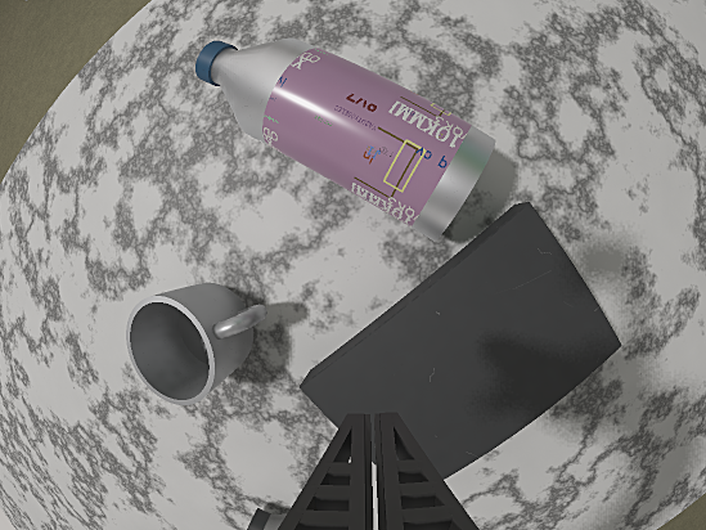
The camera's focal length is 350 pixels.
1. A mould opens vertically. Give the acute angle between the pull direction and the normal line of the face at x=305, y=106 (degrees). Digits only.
12
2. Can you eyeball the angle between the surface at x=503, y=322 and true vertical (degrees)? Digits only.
90
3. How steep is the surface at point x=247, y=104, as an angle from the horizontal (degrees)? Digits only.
36
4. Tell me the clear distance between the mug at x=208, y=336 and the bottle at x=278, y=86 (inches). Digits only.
3
